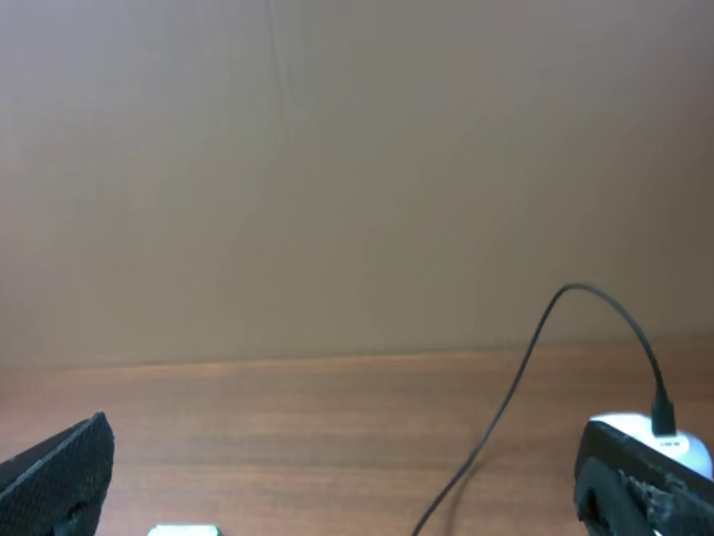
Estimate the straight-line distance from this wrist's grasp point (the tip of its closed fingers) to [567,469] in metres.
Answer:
0.389

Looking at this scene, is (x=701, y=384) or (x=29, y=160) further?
(x=29, y=160)

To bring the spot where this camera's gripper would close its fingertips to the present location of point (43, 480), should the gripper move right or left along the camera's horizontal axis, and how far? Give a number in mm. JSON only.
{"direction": "left", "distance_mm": 45}

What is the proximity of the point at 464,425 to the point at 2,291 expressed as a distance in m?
0.770

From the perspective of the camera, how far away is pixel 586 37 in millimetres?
511

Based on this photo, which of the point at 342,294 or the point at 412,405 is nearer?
the point at 412,405

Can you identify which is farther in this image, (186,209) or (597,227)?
(186,209)

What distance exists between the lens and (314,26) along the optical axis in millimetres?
561

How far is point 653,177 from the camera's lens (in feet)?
1.774

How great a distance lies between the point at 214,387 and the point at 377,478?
30.8 cm

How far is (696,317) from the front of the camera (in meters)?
0.580

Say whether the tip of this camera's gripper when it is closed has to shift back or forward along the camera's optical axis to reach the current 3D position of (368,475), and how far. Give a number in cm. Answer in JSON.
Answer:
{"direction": "forward", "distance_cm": 34.9}

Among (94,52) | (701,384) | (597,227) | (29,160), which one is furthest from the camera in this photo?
(29,160)

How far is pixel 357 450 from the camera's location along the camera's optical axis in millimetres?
481

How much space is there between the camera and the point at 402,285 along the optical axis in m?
0.640

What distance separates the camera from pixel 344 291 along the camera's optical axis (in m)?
0.659

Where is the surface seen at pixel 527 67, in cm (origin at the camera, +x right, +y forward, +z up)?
(18.7, 53.1, 22.0)

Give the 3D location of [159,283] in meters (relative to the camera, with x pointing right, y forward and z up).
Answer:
(-0.296, 0.717, -0.024)

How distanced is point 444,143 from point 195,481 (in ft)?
1.499

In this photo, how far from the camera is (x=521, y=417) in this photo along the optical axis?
489mm

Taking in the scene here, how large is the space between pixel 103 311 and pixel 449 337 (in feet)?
1.771

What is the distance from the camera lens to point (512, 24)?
0.521m

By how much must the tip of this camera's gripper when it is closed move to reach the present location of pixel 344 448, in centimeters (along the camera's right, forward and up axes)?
(-1.0, 39.2, -14.8)

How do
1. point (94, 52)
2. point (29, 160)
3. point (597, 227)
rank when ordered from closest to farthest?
point (597, 227) → point (94, 52) → point (29, 160)

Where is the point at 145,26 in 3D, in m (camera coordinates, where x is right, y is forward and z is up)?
(-0.268, 0.599, 0.306)

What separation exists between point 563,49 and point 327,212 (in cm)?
32.4

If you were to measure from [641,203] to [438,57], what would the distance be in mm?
284
